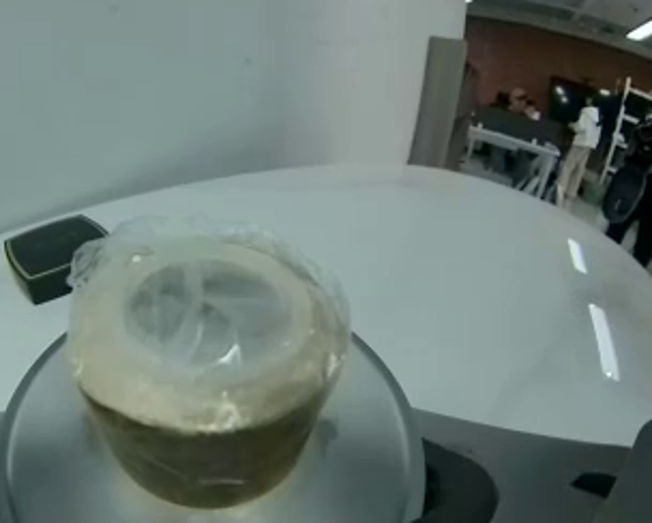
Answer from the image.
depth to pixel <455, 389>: 16.3 cm
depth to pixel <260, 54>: 37.4 cm
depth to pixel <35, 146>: 17.5 cm
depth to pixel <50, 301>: 13.6 cm
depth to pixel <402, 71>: 91.4 cm
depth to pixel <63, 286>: 14.1 cm
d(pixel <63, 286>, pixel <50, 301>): 1.2 cm
